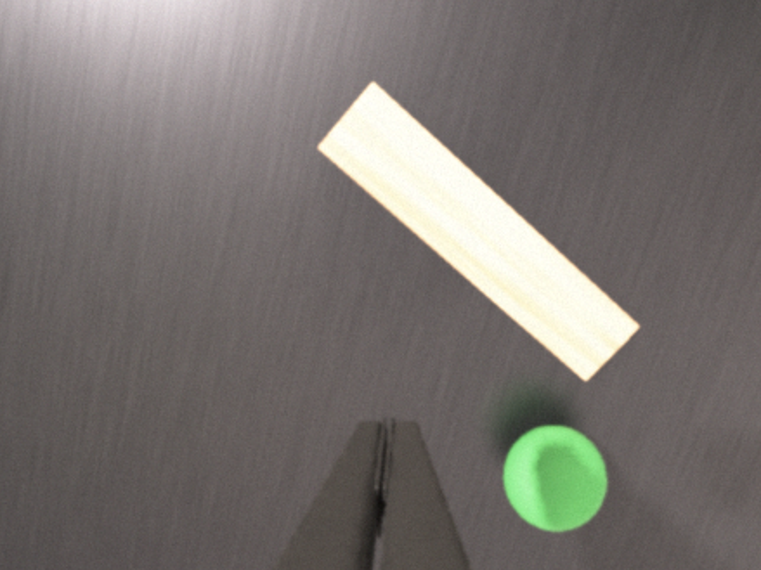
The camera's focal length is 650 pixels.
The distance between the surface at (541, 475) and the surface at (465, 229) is 10.3 centimeters.
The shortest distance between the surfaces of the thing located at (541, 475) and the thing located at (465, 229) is 2.2 centimeters.
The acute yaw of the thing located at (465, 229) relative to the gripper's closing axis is 42°.
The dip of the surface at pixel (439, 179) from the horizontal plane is 0°.
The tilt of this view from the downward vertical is 14°.
